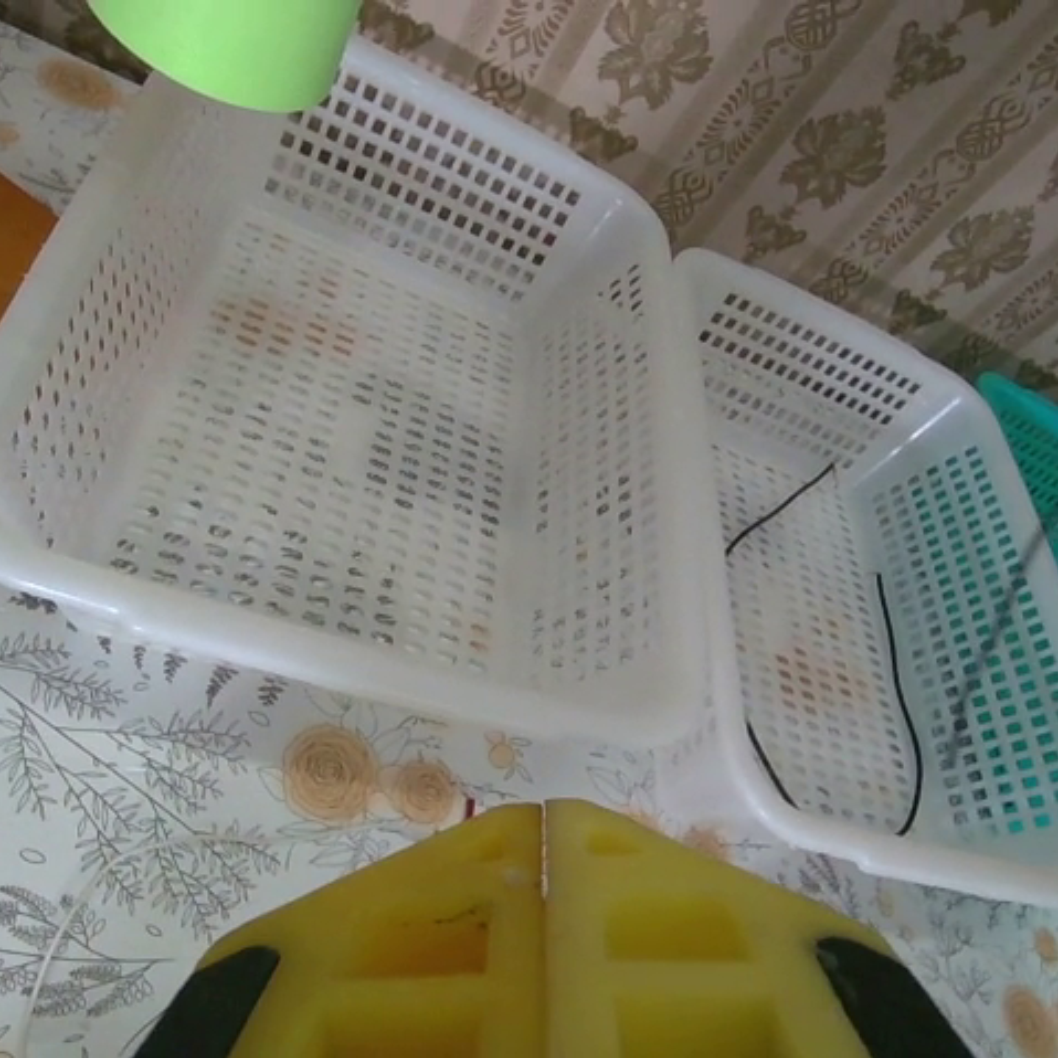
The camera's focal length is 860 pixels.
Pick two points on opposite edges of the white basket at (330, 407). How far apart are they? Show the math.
Real span ≈ 27.6 cm
Edge pixels: (27, 282), (705, 458)
Apparent span = sqrt((705 - 27)^2 + (458 - 282)^2) = 700 px
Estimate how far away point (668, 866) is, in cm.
7.5
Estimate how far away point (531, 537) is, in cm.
44.7
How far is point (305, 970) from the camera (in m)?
0.06
